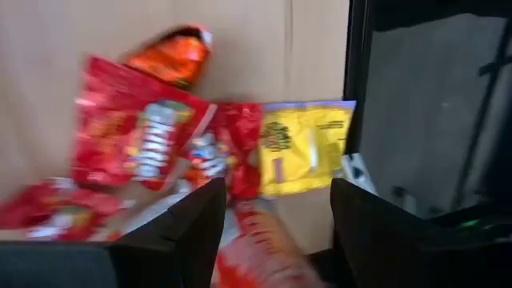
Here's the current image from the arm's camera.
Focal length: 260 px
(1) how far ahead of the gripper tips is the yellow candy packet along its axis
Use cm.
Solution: 10.5 cm.
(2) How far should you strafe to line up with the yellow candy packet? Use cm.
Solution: Right: 2.8 cm.
